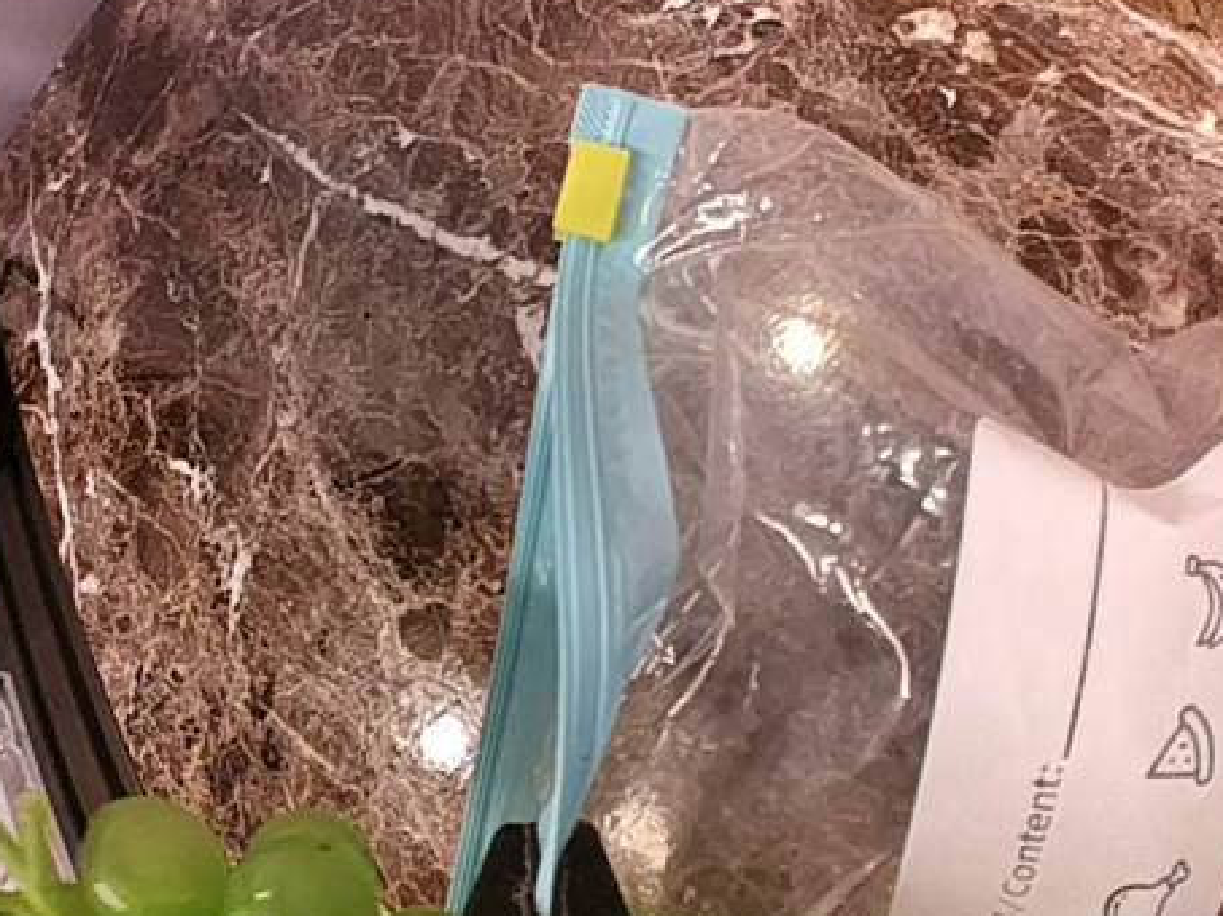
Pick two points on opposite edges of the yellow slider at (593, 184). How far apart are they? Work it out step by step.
Actual size ≈ 1.4 cm
Edges: (581, 238), (602, 146)
Apparent size = √((602 - 581)² + (238 - 146)²) = 94 px
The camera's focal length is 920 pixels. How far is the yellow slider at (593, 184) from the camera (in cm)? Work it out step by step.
Depth = focal length × actual size / apparent size = 920 × 1.4 / 94 = 13.7 cm
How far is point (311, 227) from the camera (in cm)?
30.9
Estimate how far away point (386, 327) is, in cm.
27.3
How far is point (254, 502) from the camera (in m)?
0.28
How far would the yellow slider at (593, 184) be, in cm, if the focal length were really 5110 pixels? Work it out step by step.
Depth = focal length × actual size / apparent size = 5110 × 1.4 / 94 = 76.1 cm
